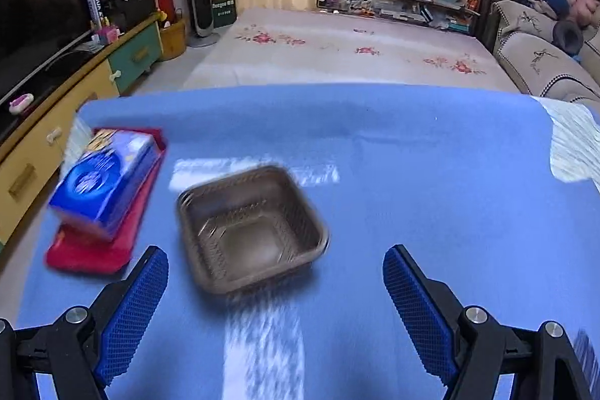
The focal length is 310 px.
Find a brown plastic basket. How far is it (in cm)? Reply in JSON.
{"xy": [252, 227], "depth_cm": 18.8}
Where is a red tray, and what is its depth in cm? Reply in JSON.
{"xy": [92, 252], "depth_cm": 17.3}
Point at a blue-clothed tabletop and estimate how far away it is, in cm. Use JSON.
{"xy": [426, 182], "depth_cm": 20.8}
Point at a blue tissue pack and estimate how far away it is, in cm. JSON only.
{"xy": [104, 182], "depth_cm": 17.8}
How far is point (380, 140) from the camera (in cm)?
23.3
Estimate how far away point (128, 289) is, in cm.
8.2
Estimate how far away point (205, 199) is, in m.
0.18
